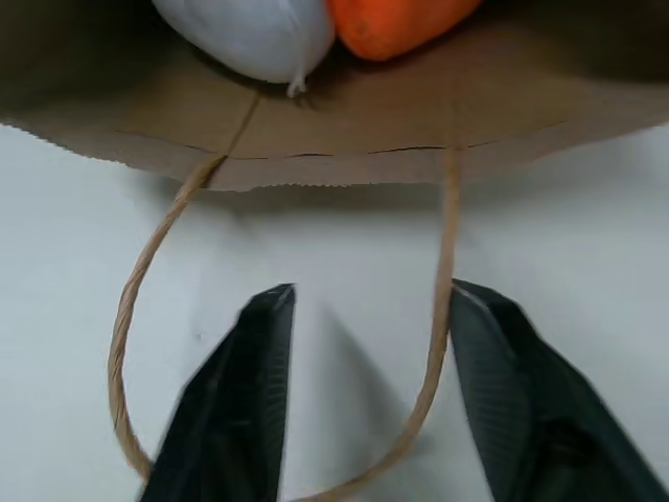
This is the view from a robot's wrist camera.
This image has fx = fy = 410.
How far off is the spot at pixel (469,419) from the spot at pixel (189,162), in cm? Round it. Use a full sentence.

Measured point to point, the spot at pixel (189,162) and the spot at pixel (469,419) are 11 centimetres apart.

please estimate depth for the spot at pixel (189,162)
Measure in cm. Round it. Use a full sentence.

The estimated depth of the spot at pixel (189,162) from the camera is 14 centimetres.

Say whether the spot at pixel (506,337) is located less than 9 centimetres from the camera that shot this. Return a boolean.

true

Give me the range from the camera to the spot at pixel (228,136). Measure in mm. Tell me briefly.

The spot at pixel (228,136) sits 144 millimetres from the camera.

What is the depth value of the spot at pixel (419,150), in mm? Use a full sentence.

From the viewpoint of this photo, the spot at pixel (419,150) is 124 millimetres away.

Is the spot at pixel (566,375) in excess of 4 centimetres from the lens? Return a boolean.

true

